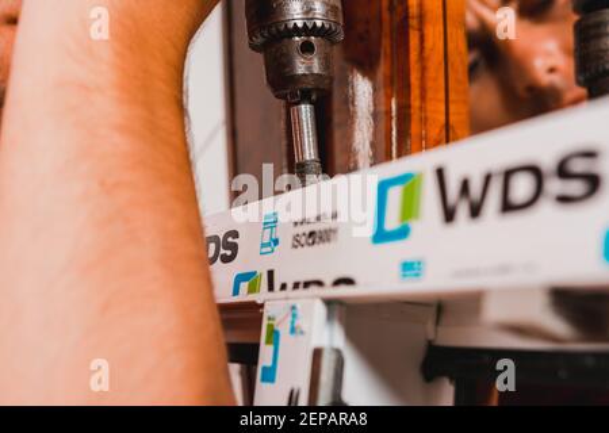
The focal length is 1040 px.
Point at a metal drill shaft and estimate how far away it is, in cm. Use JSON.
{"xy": [306, 142], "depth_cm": 45.9}
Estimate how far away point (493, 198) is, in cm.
29.7
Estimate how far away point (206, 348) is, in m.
0.32
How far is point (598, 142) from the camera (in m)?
0.28
